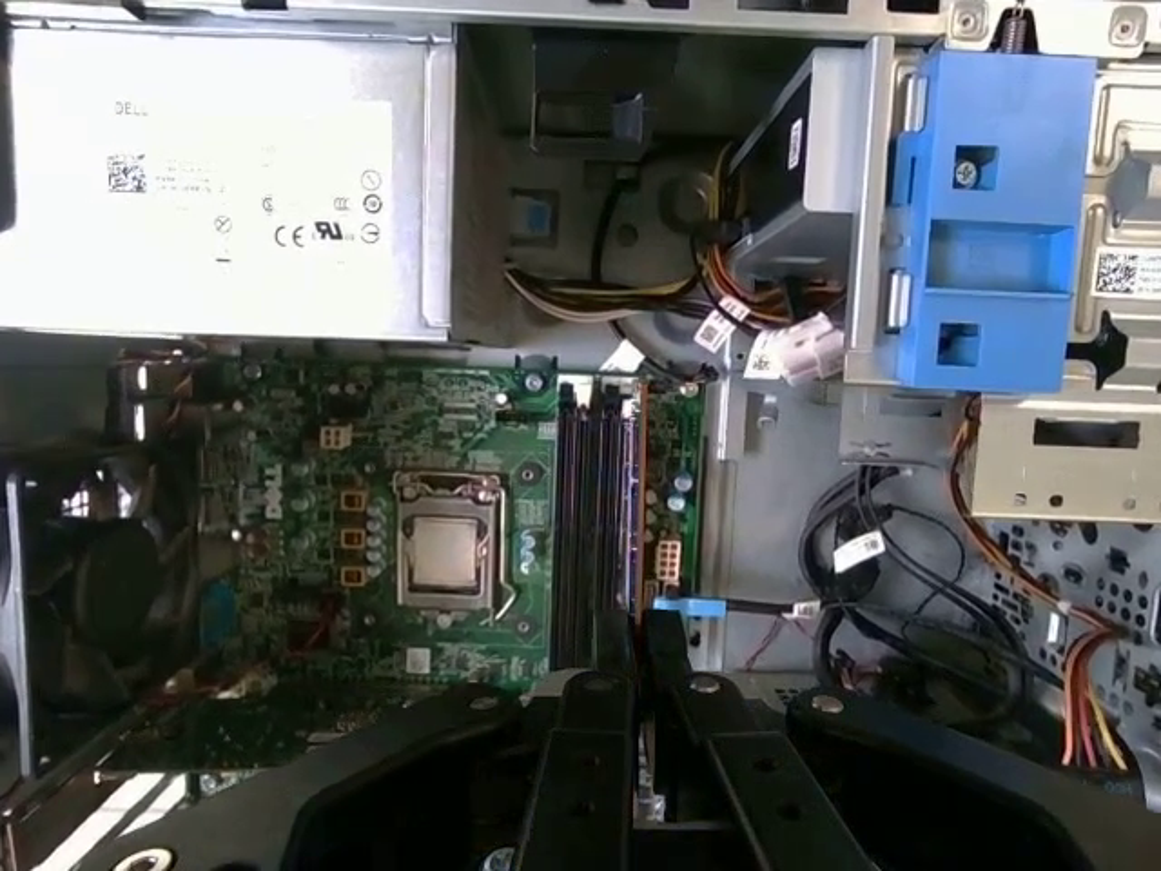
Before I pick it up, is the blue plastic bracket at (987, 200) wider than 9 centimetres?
no
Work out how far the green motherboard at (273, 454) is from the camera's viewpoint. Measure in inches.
13 inches
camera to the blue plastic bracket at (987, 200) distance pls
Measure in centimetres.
18 centimetres
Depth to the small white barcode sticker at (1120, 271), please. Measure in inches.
7 inches
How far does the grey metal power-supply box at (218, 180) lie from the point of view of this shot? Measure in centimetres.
19 centimetres
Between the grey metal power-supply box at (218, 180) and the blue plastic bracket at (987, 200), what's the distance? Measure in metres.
0.20 metres
